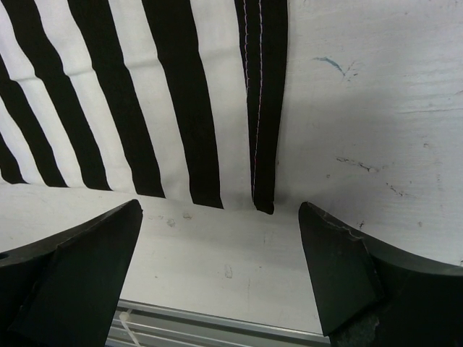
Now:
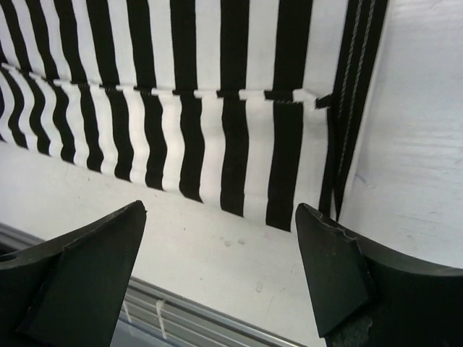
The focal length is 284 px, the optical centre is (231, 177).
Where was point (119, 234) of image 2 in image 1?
on the gripper
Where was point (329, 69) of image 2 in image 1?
out of view
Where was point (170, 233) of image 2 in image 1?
hidden
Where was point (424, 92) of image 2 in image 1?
out of view
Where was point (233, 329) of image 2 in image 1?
[215, 328]
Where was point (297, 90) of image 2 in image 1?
out of view
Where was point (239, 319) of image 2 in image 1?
[217, 316]
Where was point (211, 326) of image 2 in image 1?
[189, 329]
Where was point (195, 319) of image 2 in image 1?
[169, 325]
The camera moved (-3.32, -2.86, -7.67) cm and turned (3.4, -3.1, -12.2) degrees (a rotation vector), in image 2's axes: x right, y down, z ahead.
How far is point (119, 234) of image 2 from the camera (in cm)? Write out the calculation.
In image 1: it moves with the camera, so can't triangulate
Depth ≈ 11.7 cm
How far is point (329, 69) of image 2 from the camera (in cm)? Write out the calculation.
In image 1: out of view, so can't triangulate
Depth ≈ 16.7 cm
